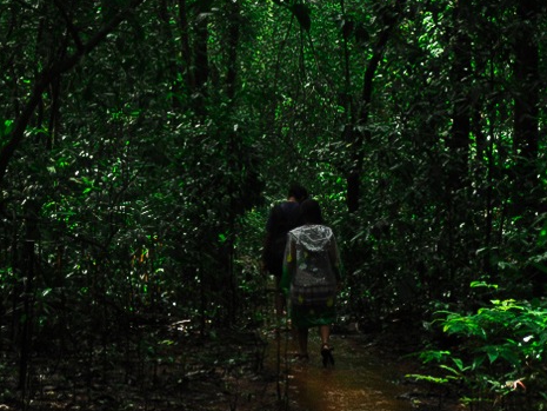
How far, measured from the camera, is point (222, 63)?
16.6 metres

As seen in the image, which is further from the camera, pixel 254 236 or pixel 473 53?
pixel 254 236

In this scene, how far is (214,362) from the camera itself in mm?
8686

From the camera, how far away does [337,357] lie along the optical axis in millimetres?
9485

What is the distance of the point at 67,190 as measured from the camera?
7.61 meters

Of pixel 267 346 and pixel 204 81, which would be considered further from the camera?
pixel 204 81

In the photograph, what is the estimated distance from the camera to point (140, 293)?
381 inches

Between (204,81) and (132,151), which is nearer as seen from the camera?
(132,151)

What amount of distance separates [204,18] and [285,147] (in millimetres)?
9248

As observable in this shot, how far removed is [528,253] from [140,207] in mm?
3783

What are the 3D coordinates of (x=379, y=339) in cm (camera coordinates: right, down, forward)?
(128, 163, 1026)

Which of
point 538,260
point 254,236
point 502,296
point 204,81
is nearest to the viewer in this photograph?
point 538,260

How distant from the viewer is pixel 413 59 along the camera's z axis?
9.12m

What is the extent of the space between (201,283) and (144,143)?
205 centimetres

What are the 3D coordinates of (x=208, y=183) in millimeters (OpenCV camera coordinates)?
(-804, -277, 10722)

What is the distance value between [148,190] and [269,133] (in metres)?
4.30

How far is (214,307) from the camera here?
10.6 meters

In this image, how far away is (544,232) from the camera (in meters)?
5.13

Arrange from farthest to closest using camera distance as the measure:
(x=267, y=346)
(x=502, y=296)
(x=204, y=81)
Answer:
(x=204, y=81), (x=267, y=346), (x=502, y=296)

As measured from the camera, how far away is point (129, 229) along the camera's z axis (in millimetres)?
8503

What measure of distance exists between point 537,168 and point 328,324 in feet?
8.78

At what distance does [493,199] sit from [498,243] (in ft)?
1.87

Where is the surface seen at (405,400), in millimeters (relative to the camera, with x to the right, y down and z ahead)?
(1179, 1749, 7557)
